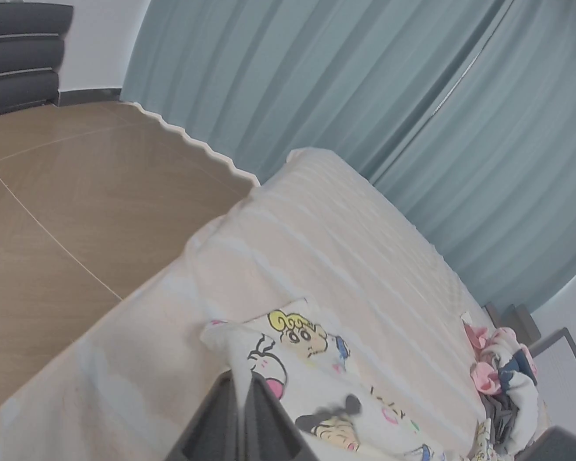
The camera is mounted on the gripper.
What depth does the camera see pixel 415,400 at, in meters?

0.187 meters

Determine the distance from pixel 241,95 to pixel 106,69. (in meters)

0.857 meters

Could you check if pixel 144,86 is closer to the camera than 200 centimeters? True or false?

true

